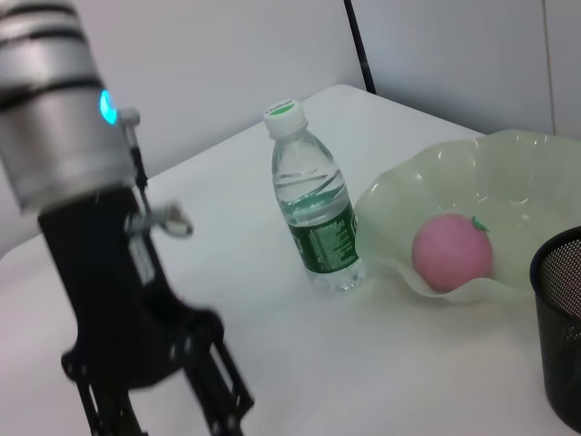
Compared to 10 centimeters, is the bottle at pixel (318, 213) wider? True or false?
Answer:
false
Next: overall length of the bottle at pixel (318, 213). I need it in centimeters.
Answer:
17.9 centimeters
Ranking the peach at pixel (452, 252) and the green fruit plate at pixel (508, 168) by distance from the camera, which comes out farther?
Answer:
the green fruit plate
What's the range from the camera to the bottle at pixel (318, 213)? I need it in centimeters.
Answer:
45.4 centimeters
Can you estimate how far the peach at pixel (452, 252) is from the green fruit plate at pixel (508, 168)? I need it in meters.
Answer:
0.145 meters
